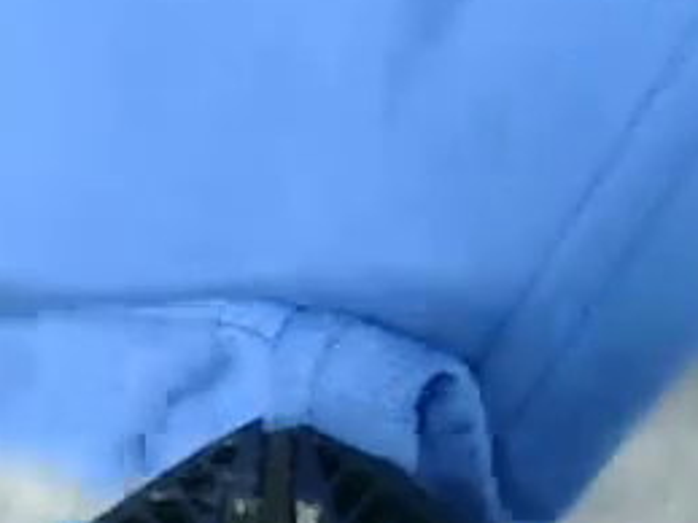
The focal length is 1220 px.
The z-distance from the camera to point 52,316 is six inches.
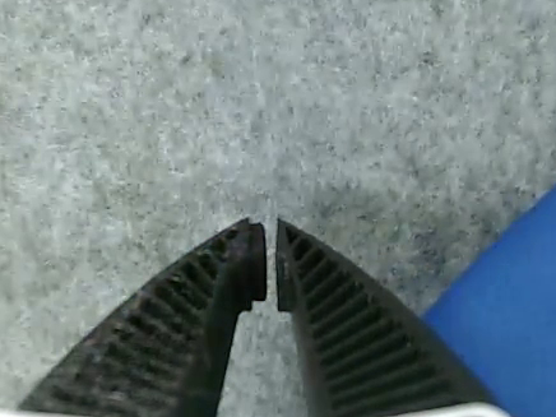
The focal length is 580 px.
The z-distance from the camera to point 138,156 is six inches.
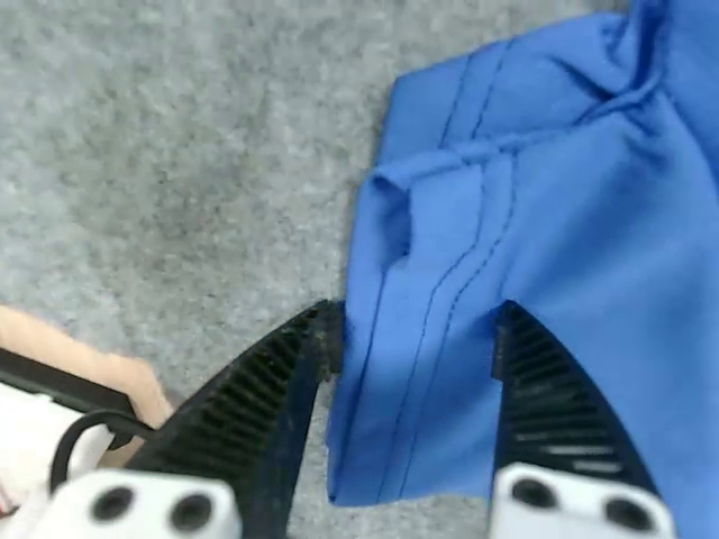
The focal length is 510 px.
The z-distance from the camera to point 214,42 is four inches.
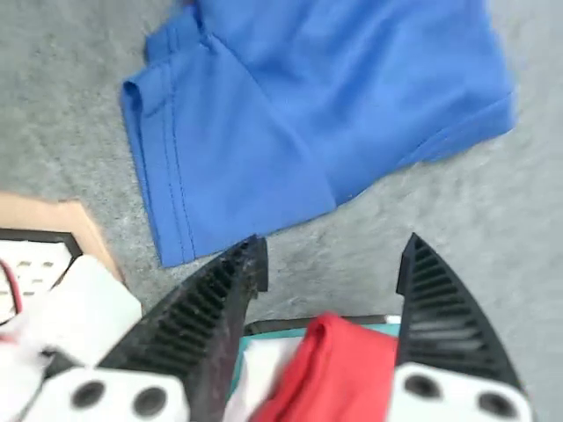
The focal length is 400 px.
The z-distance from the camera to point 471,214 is twelve inches.
